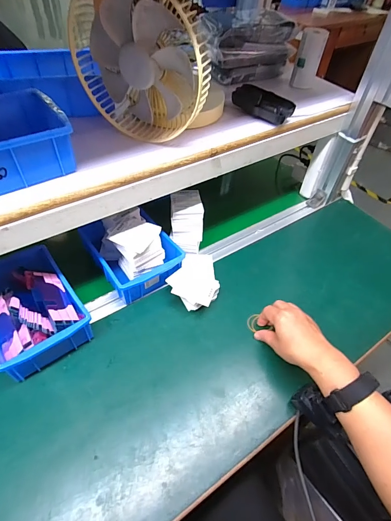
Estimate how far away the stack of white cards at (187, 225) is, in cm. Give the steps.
Edge pixels: (187, 190), (187, 253)
True size: about 12.4 cm
Size in pixels = 253 - 190 = 63 px
Focal length: about 300 px
Depth = focal length * true size / size in pixels = 300 * 12.4 / 63 = 59.0 cm
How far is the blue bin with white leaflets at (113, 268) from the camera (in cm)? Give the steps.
Edge pixels: (98, 220), (148, 294)
True size: about 16.3 cm
Size in pixels = sqrt((148 - 98)^2 + (294 - 220)^2) = 89 px
Depth = focal length * true size / size in pixels = 300 * 16.3 / 89 = 54.9 cm
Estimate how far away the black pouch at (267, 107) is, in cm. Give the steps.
Edge pixels: (232, 92), (292, 115)
True size: about 11.3 cm
Size in pixels = sqrt((292 - 232)^2 + (115 - 92)^2) = 64 px
Depth = focal length * true size / size in pixels = 300 * 11.3 / 64 = 53.0 cm
